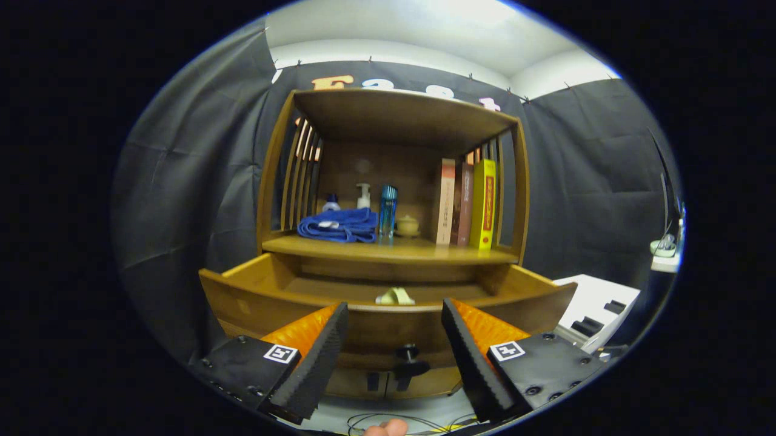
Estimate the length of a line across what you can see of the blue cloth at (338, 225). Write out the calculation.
Physical span ≈ 20.1 cm
Edges: (297, 225), (376, 225)
Span in pixels = 376 − 297 = 79 px
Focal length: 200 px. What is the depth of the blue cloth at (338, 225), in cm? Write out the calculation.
Distance from the camera = focal length × physical span / span in pixels = 200 × 20.1 / 79 = 50.9 cm
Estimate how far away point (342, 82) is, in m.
1.024
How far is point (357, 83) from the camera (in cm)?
104.1
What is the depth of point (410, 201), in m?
0.736
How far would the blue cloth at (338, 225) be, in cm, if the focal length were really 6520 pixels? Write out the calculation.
Distance from the camera = focal length × physical span / span in pixels = 6520 × 20.1 / 79 = 1658.9 cm
